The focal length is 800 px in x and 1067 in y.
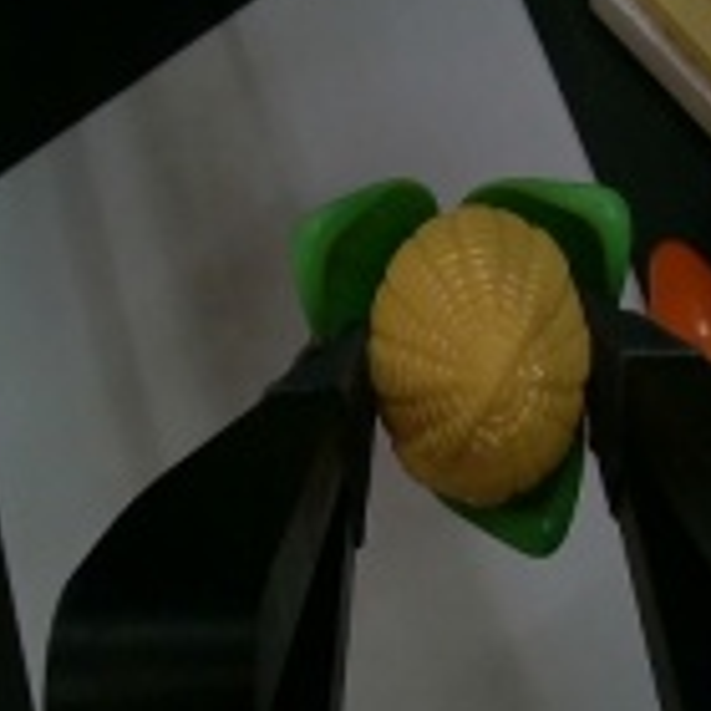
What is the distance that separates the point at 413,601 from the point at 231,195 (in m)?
0.13

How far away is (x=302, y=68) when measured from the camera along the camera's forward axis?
301 mm

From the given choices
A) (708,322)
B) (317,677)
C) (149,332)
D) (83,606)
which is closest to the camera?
(83,606)

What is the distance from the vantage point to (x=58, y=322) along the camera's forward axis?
1.029 feet

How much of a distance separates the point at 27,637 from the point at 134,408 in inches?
2.67

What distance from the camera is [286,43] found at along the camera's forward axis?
1.000 ft

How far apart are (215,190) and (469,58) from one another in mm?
102

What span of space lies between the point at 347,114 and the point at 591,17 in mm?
92

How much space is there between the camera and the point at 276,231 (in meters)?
0.29

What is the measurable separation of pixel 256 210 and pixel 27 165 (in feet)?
0.34

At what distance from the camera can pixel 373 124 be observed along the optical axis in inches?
11.36

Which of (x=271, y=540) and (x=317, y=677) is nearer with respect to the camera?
(x=271, y=540)

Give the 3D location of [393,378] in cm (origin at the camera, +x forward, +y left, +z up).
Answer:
(12.2, -0.6, -0.2)

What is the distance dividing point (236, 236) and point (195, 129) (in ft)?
0.13

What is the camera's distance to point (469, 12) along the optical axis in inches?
11.20

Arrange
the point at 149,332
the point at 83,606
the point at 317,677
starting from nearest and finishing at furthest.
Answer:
the point at 83,606 < the point at 317,677 < the point at 149,332

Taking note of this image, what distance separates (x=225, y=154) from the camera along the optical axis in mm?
305

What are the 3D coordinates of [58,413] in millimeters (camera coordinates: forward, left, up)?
(307, 108, -15)

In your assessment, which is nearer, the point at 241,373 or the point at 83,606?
the point at 83,606

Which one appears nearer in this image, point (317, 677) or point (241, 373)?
point (317, 677)

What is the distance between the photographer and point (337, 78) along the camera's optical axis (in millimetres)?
296

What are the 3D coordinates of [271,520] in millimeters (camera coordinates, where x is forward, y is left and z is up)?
(87, 9, -13)

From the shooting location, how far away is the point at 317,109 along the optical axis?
29.6 centimetres
